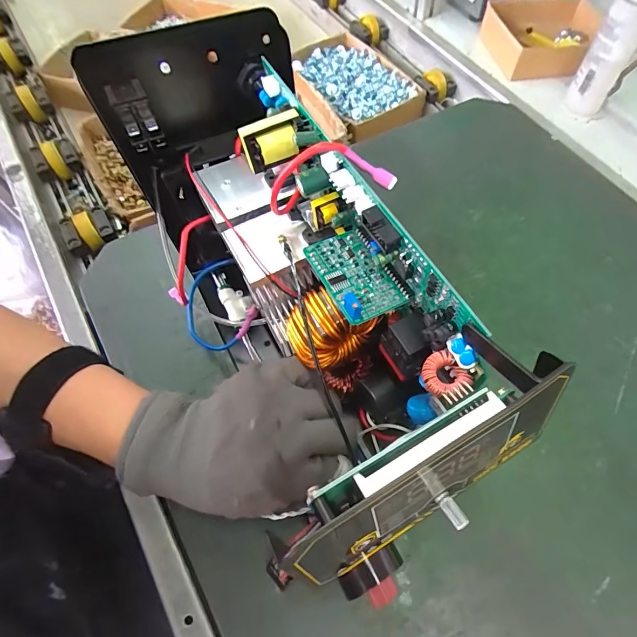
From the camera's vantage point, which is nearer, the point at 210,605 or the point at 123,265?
the point at 210,605

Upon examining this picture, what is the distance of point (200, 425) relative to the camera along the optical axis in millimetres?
251

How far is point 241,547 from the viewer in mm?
295

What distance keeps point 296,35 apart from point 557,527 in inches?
35.94

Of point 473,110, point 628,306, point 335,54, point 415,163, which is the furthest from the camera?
point 335,54

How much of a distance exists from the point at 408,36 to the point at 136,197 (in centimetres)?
51.8

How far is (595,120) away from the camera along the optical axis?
51.8cm

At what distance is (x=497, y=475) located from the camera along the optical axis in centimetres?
29.7

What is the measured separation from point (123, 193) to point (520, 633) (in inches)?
25.86

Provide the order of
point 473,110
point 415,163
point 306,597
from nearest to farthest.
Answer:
point 306,597 < point 415,163 < point 473,110

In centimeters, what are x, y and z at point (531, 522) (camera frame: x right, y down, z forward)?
(17.0, 16.3, 27.9)

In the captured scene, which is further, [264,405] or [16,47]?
[16,47]

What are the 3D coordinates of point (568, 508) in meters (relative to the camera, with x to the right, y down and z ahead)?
(0.203, 0.154, 0.281)

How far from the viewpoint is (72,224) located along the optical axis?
0.52 metres

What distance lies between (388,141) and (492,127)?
0.477 ft

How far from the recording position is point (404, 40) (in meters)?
0.68

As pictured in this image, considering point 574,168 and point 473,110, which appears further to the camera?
point 473,110

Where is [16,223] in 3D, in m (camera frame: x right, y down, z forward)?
(-0.459, -0.144, 0.681)

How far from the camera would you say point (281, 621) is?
0.27 metres

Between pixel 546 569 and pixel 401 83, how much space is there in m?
0.67

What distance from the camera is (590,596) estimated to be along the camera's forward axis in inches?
9.86

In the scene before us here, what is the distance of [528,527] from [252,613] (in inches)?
8.53

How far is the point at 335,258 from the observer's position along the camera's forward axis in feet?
0.69
